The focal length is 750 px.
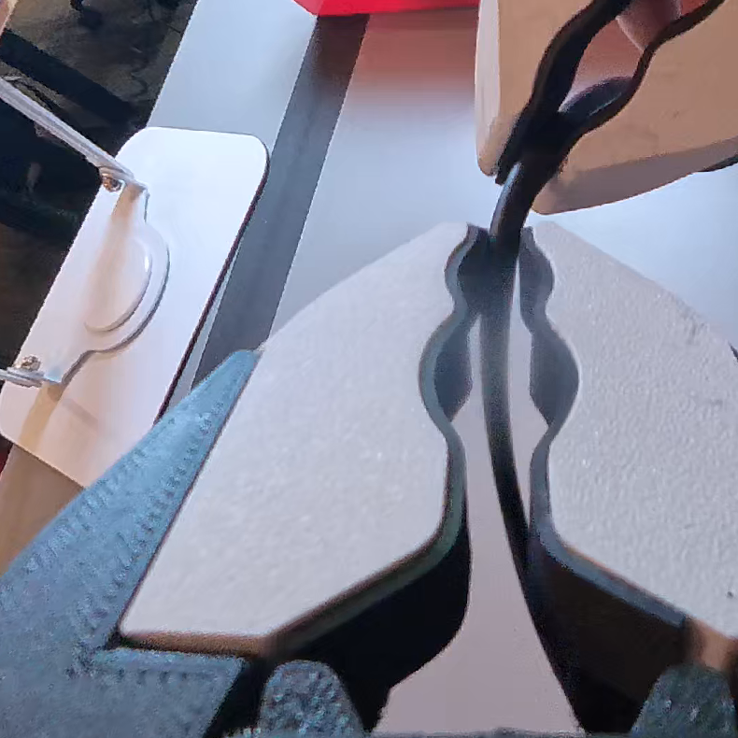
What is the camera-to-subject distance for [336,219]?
41.3cm

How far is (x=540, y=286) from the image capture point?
0.108m

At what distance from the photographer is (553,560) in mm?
71

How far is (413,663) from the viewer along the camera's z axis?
80 mm

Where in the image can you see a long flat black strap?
[513, 212]

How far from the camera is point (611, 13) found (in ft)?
0.389

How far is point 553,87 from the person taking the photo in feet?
0.419

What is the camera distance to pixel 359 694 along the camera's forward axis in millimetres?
77

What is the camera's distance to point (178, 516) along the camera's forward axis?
0.080 meters
